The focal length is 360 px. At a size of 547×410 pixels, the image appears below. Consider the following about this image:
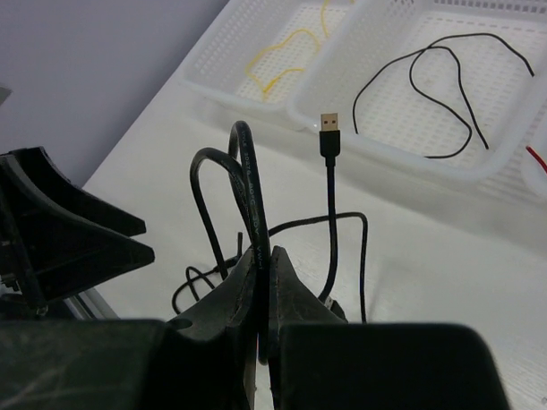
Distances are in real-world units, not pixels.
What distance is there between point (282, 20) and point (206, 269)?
1.656ft

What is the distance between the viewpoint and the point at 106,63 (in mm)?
735

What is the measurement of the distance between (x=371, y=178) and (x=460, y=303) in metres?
0.190

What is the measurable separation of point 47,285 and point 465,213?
0.416 m

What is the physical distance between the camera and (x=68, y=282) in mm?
250

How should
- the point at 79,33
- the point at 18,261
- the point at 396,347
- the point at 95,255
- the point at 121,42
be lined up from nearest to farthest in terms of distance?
the point at 396,347, the point at 18,261, the point at 95,255, the point at 79,33, the point at 121,42

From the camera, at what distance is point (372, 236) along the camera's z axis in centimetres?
44.1

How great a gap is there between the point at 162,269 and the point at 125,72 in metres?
0.468

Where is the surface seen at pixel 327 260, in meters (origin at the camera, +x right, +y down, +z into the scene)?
(0.069, 0.071, 0.453)

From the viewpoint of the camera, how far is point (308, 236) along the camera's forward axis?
18.84 inches

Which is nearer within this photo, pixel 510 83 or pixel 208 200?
pixel 510 83

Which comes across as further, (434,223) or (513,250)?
(434,223)

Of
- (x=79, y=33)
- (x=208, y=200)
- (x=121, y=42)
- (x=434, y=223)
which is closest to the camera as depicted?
(x=434, y=223)

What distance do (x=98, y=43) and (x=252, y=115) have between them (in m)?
0.367

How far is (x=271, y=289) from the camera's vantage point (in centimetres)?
9.6

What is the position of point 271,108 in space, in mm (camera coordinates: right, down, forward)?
(-2, -127, 469)

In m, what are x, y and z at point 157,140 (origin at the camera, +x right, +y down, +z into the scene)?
(-0.234, -0.130, 0.714)

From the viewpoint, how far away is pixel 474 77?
473 millimetres

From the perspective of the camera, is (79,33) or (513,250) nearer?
(513,250)

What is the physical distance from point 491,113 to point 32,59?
758 mm

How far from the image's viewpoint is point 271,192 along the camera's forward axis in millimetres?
538

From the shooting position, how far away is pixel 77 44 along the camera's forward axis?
68.7 centimetres

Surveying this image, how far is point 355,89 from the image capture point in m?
0.529
